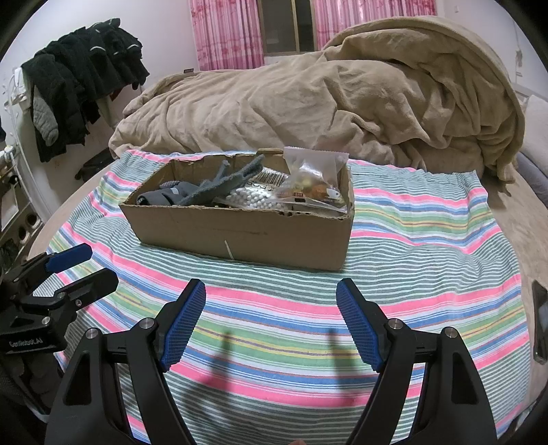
1. Could you tell me how far apart the point at (353, 59) and the point at (240, 322) really are?
0.542 meters
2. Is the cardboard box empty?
No, there are several things inside it.
3. Depth reading at the cardboard box seen at (240, 233)?
0.182 meters
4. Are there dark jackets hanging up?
Yes, on the left.
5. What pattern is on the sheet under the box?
Wavy, multicoloured stripes
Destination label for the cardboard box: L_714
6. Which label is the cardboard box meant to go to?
L_714
7. Taking depth into account, what's the distance between the cardboard box seen at (240, 233) and the striped sheet seen at (428, 240)?
0.239 meters
